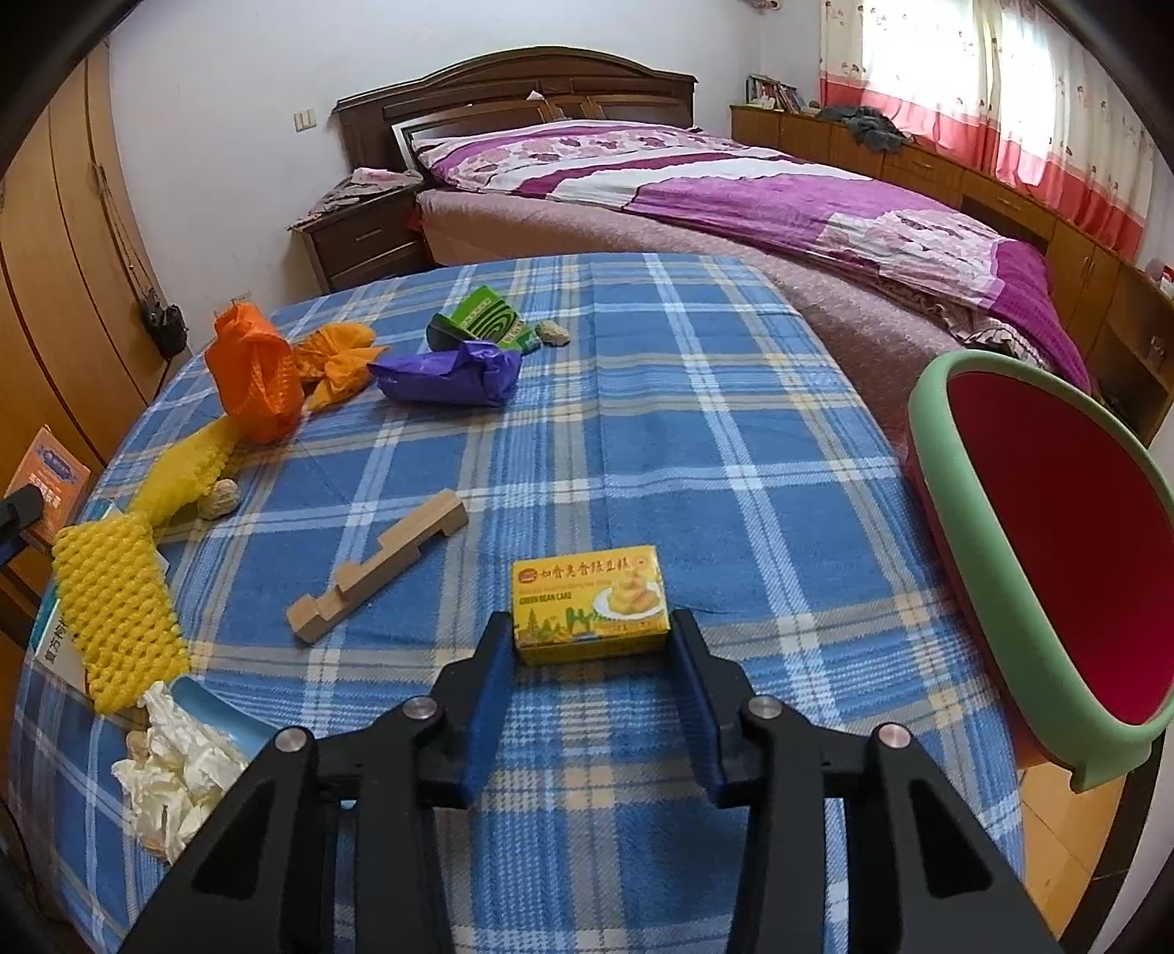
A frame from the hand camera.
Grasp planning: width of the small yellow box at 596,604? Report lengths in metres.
about 0.04m
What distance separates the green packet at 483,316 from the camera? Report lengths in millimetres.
about 246mm
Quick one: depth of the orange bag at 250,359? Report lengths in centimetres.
about 16cm
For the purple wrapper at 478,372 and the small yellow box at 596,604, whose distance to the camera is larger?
the purple wrapper
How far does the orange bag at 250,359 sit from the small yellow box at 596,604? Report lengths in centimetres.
about 19cm
